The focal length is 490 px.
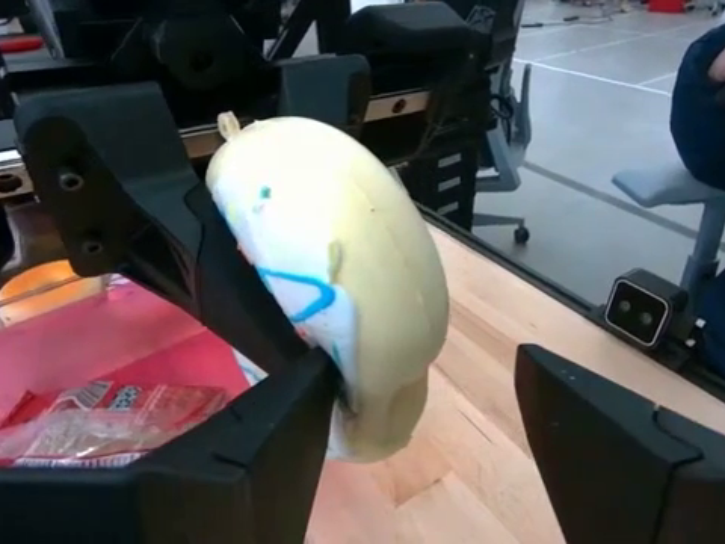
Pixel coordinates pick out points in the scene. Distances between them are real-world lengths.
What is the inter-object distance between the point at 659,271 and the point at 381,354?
2021mm

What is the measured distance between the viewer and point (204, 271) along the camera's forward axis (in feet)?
0.342

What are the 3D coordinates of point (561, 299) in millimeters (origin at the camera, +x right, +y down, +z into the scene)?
(177, 25, 429)

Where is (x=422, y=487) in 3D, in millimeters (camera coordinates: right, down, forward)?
(37, 132, 297)

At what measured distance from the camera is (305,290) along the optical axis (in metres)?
0.092

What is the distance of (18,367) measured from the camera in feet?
1.179

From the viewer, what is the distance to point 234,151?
10.2 cm

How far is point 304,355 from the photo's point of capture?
9.8 cm

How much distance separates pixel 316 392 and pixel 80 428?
276 millimetres

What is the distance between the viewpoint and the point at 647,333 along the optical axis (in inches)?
14.17

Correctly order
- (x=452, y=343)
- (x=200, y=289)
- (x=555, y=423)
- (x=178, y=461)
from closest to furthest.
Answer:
(x=178, y=461) → (x=555, y=423) → (x=200, y=289) → (x=452, y=343)

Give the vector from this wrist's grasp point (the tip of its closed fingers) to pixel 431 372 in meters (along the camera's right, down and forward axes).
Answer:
(0.039, 0.057, 0.265)

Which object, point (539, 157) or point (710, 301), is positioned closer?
point (710, 301)

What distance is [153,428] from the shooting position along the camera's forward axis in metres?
0.316

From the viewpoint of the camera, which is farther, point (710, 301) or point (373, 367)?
point (710, 301)

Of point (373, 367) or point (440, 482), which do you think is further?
point (440, 482)

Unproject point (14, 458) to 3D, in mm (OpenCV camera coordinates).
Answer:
(-207, 111, 296)

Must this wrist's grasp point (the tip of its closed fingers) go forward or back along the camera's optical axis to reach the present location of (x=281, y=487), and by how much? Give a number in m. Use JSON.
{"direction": "back", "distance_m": 0.039}

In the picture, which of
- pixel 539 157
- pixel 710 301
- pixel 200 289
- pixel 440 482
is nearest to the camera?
pixel 200 289

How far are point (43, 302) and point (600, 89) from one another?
13.044 ft

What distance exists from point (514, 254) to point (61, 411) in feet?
5.919

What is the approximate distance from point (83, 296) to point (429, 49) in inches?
12.70

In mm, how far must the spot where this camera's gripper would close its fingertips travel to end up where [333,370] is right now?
22

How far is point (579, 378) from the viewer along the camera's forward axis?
0.085m

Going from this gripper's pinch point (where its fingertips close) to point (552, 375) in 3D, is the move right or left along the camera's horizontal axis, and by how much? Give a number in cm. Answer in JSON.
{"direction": "right", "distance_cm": 2.0}

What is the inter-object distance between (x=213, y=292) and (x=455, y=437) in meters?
0.260

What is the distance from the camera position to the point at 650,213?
6.903 ft
